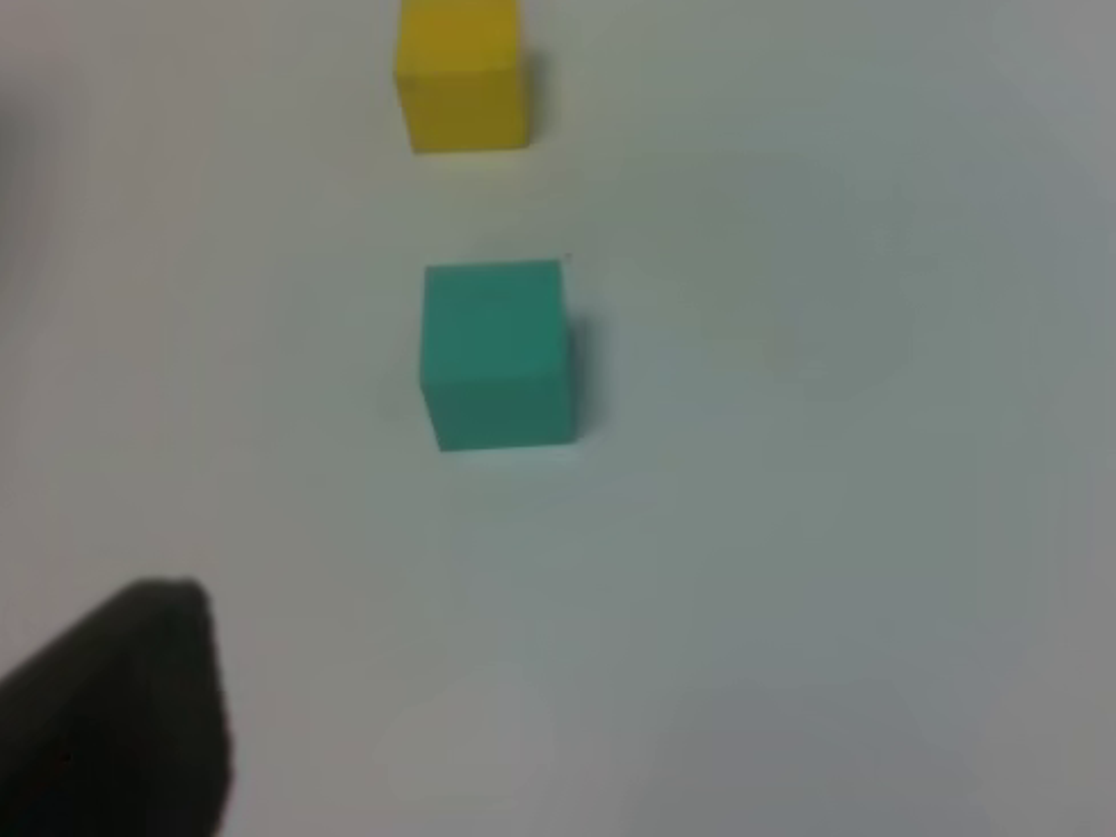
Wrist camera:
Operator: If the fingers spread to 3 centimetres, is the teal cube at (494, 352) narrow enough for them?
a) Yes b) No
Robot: b
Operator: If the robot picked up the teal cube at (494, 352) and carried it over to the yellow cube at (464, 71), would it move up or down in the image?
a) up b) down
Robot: a
